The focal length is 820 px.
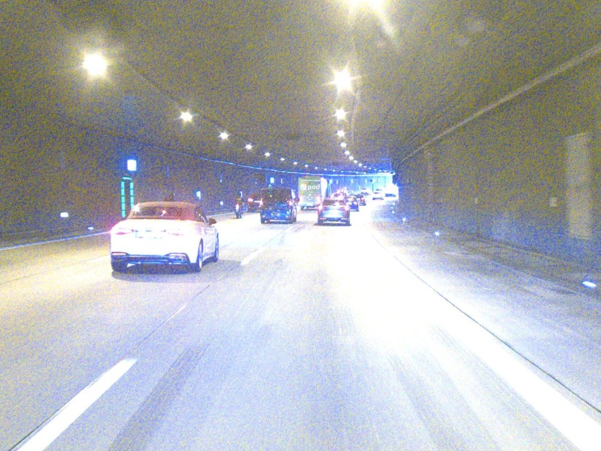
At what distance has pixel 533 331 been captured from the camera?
9.98 metres

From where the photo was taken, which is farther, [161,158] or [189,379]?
[161,158]

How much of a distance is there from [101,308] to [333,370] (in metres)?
4.96

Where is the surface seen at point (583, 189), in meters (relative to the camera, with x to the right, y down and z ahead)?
(5.88, -0.71, 16.94)

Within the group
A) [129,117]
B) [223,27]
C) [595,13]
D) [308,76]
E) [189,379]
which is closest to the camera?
[189,379]

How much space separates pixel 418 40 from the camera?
22791 mm

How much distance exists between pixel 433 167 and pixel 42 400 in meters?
36.9

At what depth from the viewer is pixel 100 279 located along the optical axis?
611 inches

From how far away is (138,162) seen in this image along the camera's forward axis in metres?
46.6

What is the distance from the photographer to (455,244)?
2804cm

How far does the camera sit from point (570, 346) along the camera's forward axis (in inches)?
351

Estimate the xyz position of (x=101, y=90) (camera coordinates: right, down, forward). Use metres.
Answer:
(-6.62, -4.31, 27.57)

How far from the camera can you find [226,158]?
239ft

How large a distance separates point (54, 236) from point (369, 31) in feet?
46.1

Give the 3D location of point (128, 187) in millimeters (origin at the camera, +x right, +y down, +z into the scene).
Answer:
(-9243, -1947, 44672)

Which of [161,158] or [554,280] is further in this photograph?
[161,158]

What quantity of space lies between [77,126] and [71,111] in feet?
10.6

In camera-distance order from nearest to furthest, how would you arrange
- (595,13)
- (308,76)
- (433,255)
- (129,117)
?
(595,13) → (433,255) → (308,76) → (129,117)

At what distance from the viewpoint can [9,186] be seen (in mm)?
28322

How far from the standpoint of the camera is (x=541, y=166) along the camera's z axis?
2014 cm

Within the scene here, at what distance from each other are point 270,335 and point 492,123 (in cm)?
1818

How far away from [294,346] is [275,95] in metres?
21.8

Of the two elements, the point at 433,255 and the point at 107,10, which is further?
the point at 433,255
